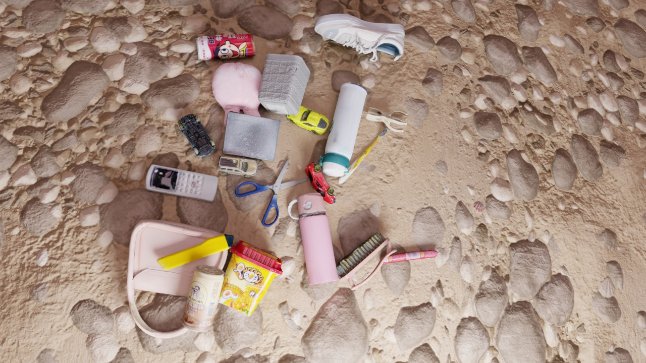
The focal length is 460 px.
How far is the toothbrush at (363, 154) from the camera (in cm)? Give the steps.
Edge pixels: (387, 130), (338, 183)
Real size across the line of sight ~ 17.5 cm
Size in pixels = sqrt((387 - 338)**2 + (183 - 130)**2) = 72 px
Distance from the camera = focal length * real size / size in pixels = 460 * 17.5 / 72 = 111.8 cm
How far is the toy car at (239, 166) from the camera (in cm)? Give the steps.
Edge pixels: (217, 163), (257, 169)
Real size across the line of sight ~ 8.9 cm
Size in pixels = sqrt((257 - 217)**2 + (169 - 163)**2) = 40 px
Distance from the camera = focal length * real size / size in pixels = 460 * 8.9 / 40 = 102.3 cm
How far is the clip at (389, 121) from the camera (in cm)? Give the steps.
Edge pixels: (365, 117), (406, 122)
Real size across the line of sight ~ 10.2 cm
Size in pixels = sqrt((406 - 365)**2 + (122 - 117)**2) = 41 px
Distance from the camera = focal length * real size / size in pixels = 460 * 10.2 / 41 = 114.4 cm
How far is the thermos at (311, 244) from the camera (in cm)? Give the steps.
Edge pixels: (304, 194), (320, 284)
Real size across the line of sight ~ 20.3 cm
Size in pixels = sqrt((320 - 304)**2 + (284 - 194)**2) = 91 px
Distance from the camera = focal length * real size / size in pixels = 460 * 20.3 / 91 = 102.6 cm
